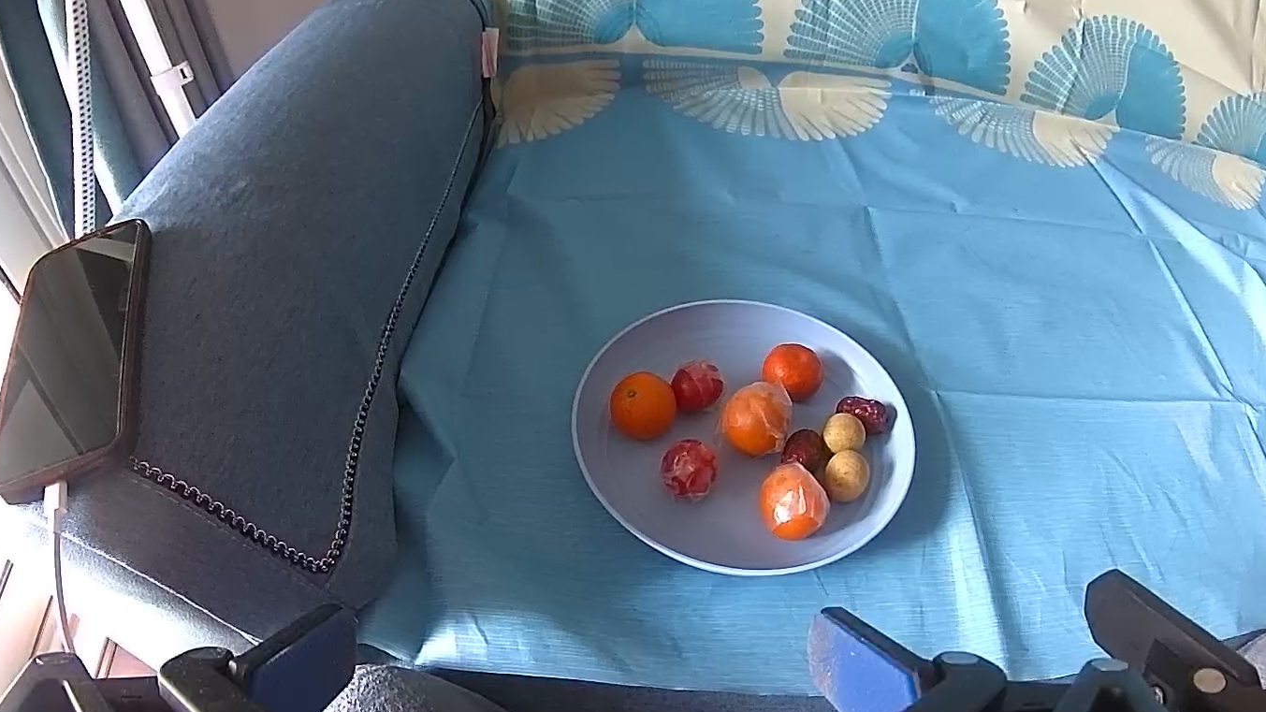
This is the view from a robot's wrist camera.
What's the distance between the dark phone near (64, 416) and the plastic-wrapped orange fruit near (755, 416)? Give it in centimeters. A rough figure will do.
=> Approximately 34 centimeters.
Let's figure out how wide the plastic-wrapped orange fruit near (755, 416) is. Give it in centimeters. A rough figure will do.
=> roughly 4 centimeters
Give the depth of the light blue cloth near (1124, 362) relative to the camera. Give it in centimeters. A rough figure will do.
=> Looks like 42 centimeters.
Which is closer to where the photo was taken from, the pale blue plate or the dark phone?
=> The dark phone.
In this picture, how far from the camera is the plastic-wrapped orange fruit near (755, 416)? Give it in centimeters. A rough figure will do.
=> I'd estimate 37 centimeters.
